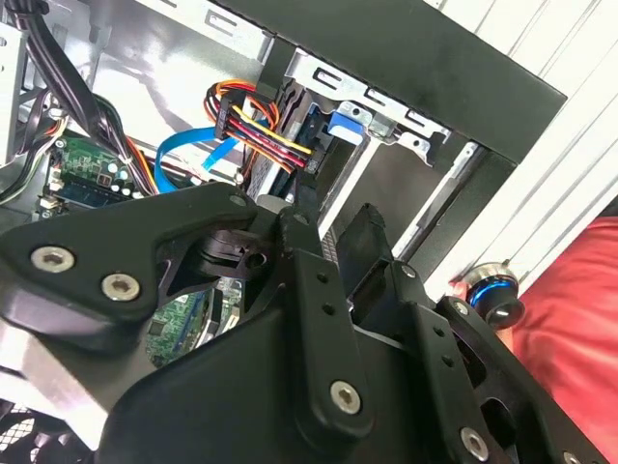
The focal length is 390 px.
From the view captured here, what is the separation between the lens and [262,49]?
0.154m

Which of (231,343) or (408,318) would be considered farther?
(408,318)

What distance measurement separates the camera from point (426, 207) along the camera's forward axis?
20.3 centimetres

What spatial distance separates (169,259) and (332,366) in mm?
44

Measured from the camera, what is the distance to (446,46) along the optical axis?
15.6cm

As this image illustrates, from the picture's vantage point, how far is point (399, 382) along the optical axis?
0.081 m

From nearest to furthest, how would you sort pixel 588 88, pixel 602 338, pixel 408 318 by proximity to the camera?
pixel 408 318 < pixel 588 88 < pixel 602 338

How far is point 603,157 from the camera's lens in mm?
395

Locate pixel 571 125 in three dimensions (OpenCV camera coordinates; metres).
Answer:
(0.259, -0.103, 0.372)

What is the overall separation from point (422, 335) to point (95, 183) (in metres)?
0.329

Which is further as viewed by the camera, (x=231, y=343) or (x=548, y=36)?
(x=548, y=36)

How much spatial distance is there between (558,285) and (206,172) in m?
0.565

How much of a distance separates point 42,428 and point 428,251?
1.193 ft

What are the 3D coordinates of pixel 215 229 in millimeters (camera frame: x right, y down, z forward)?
(-23, 0, 98)

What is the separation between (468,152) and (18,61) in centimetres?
20.1

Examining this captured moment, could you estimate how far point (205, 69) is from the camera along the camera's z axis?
0.309 m

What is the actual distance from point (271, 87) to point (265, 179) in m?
0.058

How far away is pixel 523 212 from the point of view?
422 mm

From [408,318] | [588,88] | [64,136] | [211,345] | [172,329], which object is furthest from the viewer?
[172,329]

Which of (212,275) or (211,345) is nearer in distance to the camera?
(211,345)

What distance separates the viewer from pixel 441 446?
64 mm

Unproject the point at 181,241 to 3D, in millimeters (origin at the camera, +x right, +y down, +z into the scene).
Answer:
(-29, 2, 87)

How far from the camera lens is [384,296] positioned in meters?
0.112
